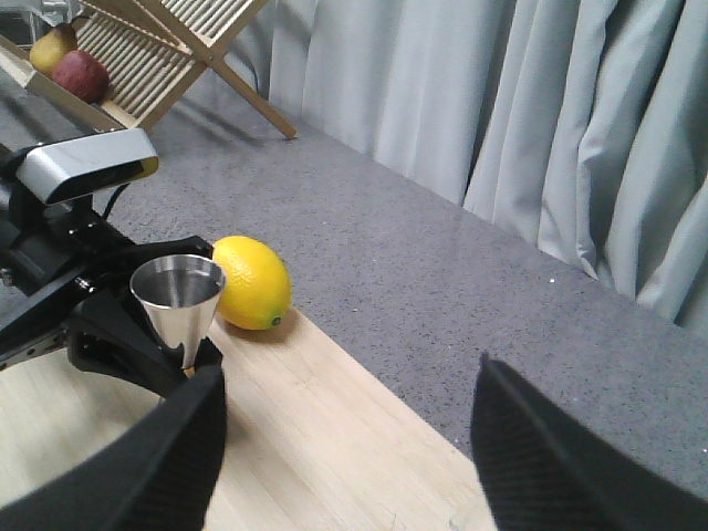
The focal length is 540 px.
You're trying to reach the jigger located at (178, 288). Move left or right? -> For the jigger located at (178, 288), it's left.
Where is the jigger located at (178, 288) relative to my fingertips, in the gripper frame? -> It's 96 millimetres left, 51 millimetres down and 174 millimetres forward.
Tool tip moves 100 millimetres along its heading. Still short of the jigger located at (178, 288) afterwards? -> yes
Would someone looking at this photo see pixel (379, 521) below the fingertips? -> Yes.
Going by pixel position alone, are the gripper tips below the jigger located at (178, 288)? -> Yes.
